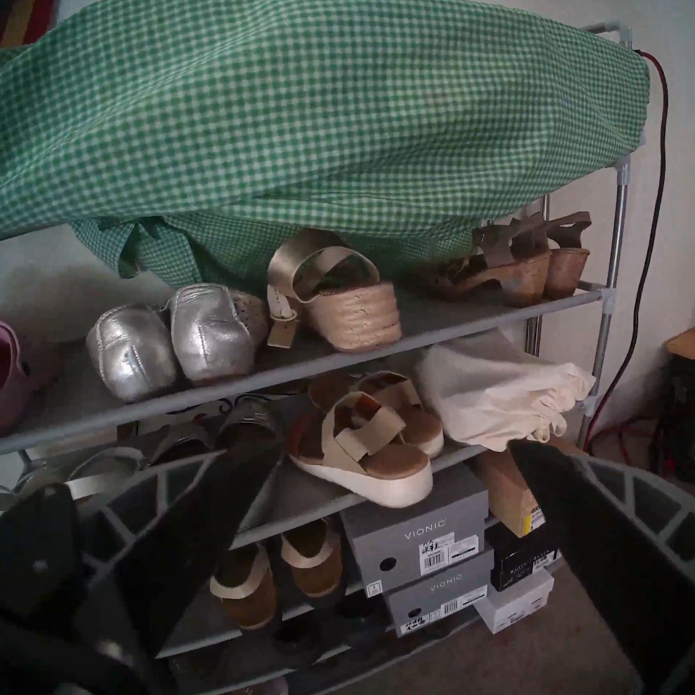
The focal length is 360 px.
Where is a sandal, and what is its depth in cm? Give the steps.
Location: (361, 458)
Edges: (348, 489), (384, 406)
Apparent size = sqrt((384 - 348)^2 + (489 - 406)^2) = 90 px
Real size ≈ 10.1 cm
Depth = focal length * real size / apparent size = 360 * 10.1 / 90 = 40.4 cm
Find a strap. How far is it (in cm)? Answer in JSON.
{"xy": [260, 564], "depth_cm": 40.5}
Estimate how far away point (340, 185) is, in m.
0.227
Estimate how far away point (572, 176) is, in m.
0.305
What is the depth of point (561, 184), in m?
0.305
